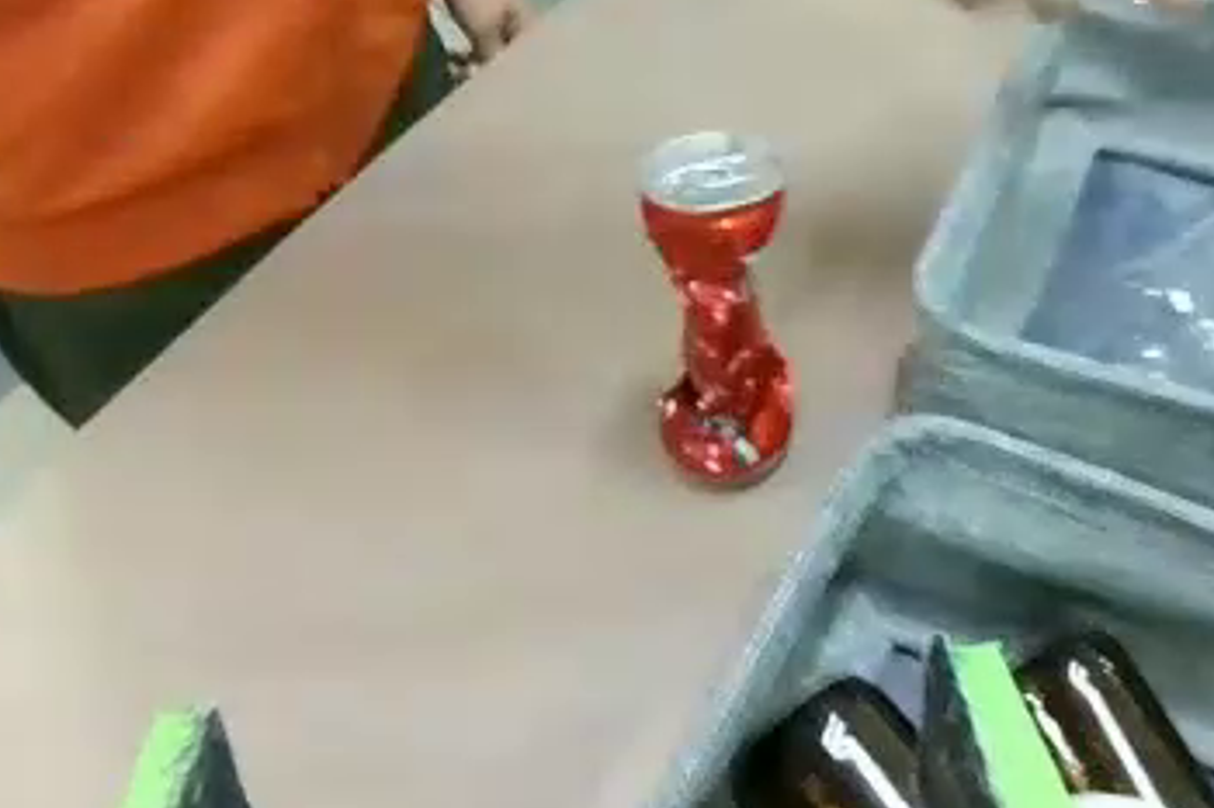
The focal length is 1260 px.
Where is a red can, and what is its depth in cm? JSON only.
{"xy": [712, 185], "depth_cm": 41.8}
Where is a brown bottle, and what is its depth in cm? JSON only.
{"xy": [827, 775], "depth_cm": 32.6}
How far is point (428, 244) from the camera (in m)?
0.602
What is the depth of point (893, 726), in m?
0.339
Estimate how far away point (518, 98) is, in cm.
68.9
